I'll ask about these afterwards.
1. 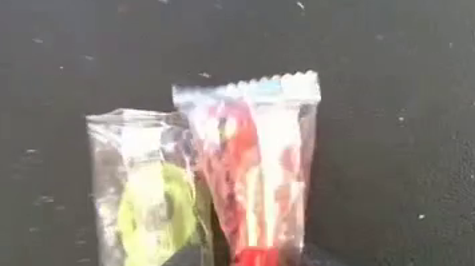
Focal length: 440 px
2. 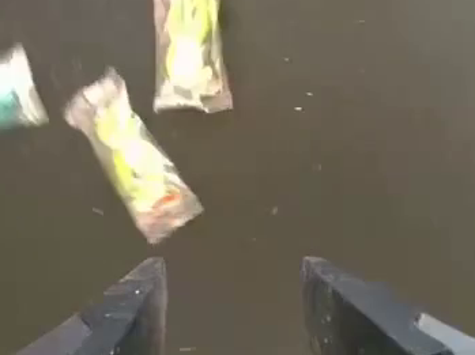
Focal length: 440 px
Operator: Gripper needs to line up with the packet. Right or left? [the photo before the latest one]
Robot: left
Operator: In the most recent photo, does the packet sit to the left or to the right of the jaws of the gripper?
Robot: left
